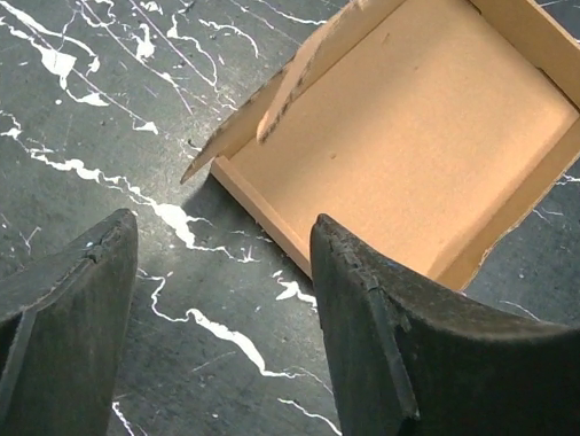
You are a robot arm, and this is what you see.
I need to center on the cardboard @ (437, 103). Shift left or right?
right
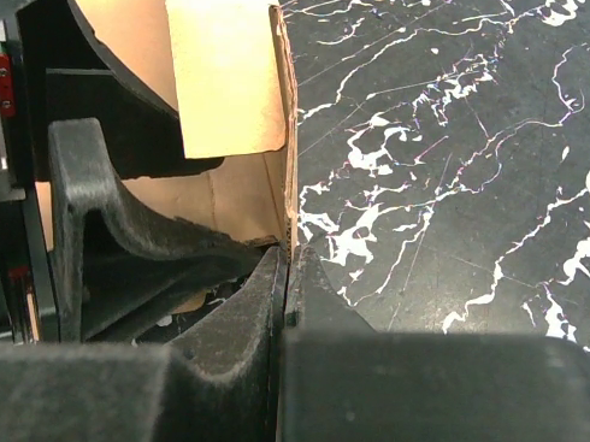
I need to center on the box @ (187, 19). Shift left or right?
left
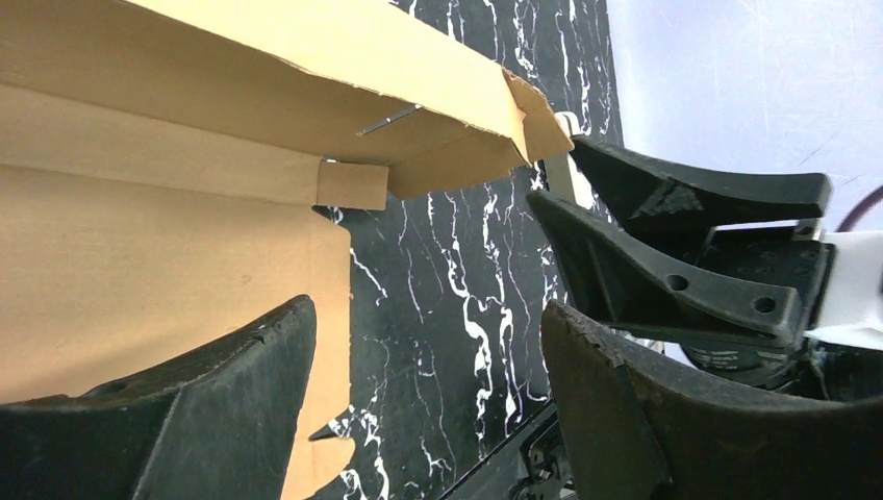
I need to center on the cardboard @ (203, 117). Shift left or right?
left
